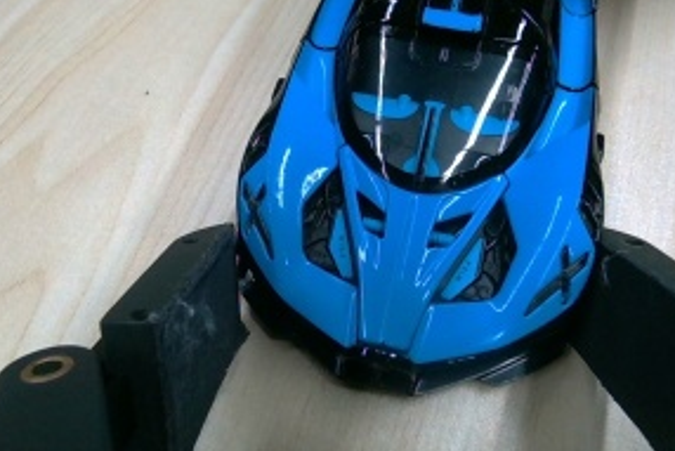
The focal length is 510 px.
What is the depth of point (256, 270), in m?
0.086
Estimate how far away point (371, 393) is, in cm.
10.0
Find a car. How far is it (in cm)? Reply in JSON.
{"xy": [418, 182], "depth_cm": 8.4}
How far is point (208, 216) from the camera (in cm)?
11.8
